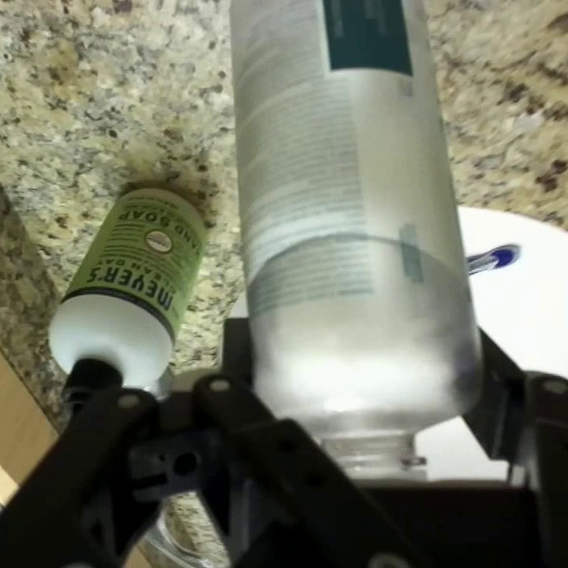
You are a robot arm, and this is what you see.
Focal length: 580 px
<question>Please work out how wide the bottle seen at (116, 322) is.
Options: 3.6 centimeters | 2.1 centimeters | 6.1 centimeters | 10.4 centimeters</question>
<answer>6.1 centimeters</answer>
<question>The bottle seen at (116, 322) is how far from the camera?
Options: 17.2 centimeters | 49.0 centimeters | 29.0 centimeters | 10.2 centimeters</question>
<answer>29.0 centimeters</answer>
